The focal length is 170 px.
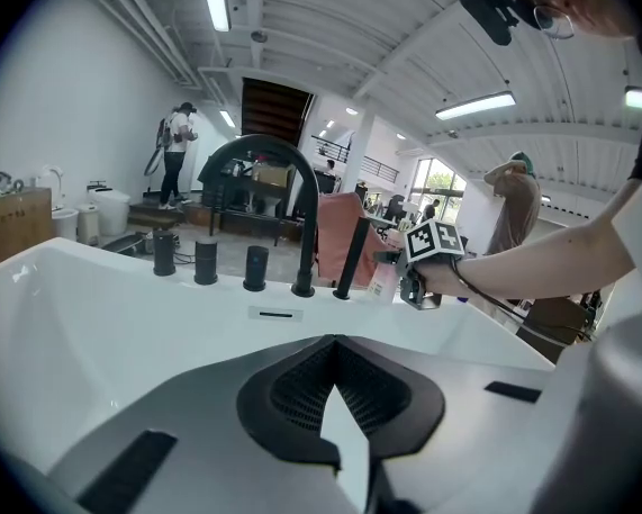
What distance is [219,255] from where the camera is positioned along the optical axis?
1752 millimetres

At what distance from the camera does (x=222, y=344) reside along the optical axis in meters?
0.32

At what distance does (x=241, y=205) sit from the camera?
2.57 meters

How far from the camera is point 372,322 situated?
41.3cm

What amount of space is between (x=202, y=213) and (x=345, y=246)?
2.58 meters

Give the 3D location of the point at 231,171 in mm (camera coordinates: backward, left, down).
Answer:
(-2252, 1384, -1283)

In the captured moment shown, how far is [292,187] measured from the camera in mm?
2936

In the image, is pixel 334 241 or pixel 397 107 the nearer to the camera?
pixel 334 241

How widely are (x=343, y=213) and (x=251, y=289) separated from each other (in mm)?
786

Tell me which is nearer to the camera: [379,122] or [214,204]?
[214,204]

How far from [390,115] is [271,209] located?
292.3 cm

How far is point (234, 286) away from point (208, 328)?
0.355ft

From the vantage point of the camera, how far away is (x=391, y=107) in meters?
2.37

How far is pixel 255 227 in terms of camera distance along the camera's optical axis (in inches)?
108.89

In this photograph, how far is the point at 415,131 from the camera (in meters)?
2.69

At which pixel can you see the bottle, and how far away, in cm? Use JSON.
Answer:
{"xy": [385, 282], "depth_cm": 41.2}

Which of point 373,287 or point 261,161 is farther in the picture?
point 261,161

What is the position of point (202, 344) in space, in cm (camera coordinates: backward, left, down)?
(-30.8, 25.6, 19.1)
